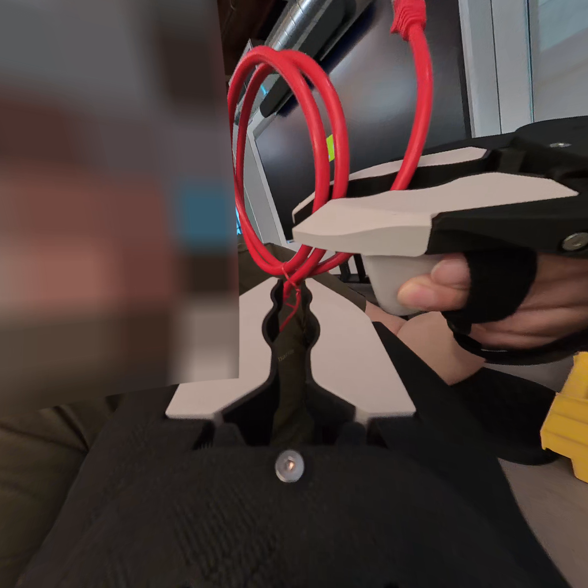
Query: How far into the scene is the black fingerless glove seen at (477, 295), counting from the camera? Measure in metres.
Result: The depth is 0.094 m.
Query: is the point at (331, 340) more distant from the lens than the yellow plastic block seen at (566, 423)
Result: no
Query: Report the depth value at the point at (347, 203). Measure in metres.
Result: Approximately 0.098 m.
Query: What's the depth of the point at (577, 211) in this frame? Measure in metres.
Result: About 0.067 m from the camera.
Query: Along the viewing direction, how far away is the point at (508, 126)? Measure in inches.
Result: Roughly 77.3 in.
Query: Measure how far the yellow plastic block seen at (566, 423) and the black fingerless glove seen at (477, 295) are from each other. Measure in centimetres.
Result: They're about 22.5 cm apart.
